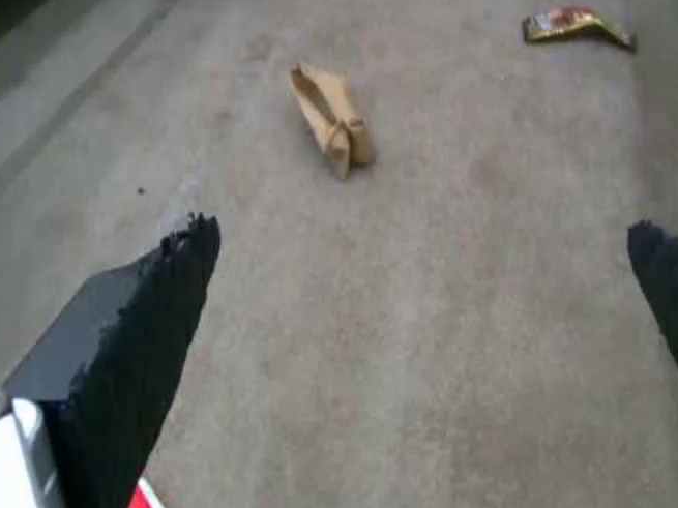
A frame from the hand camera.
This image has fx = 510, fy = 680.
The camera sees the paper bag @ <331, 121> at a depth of 73.6cm.
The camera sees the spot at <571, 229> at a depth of 62.2cm.
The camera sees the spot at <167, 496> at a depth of 50.5cm.
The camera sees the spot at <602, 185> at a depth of 65.7cm.
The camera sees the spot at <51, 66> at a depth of 105.2cm.
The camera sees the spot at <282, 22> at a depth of 105.1cm.
